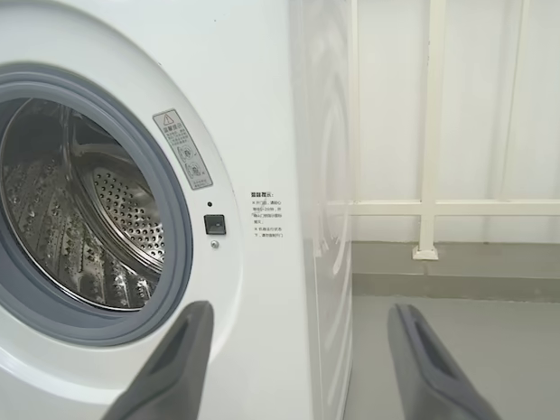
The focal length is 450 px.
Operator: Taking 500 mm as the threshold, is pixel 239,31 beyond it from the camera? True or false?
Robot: False
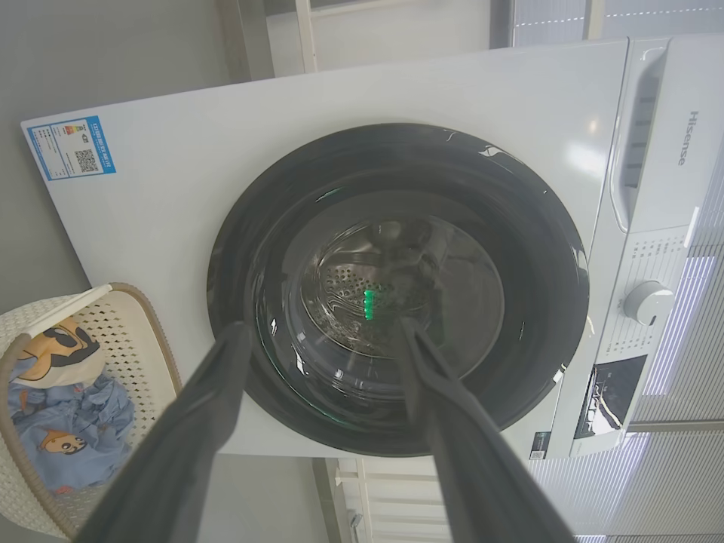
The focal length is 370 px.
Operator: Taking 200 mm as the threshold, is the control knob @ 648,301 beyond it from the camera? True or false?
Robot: True
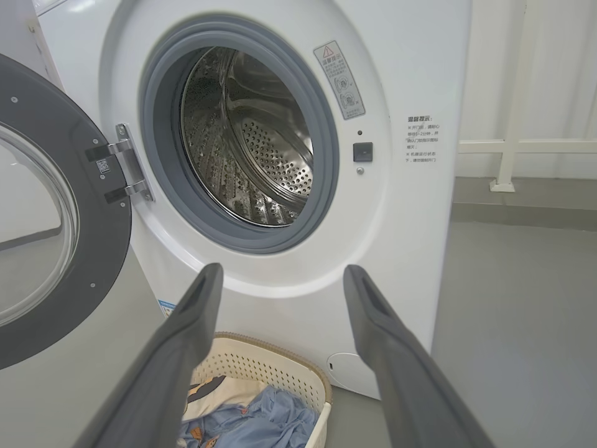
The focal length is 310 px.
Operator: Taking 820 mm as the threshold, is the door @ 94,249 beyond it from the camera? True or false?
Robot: False
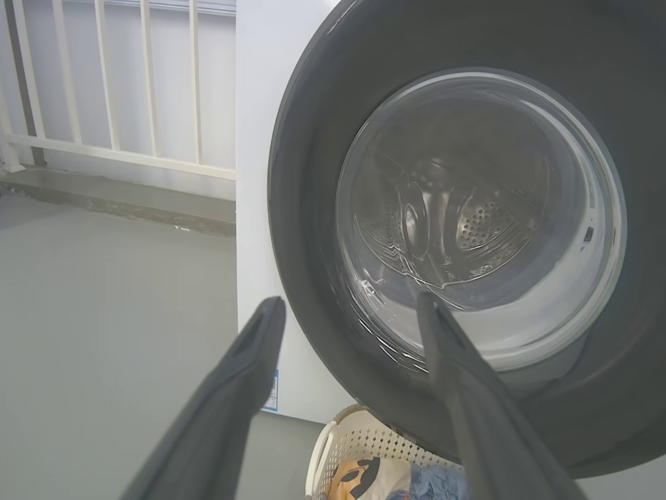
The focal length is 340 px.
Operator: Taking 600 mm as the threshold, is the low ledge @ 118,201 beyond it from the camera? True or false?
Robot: True
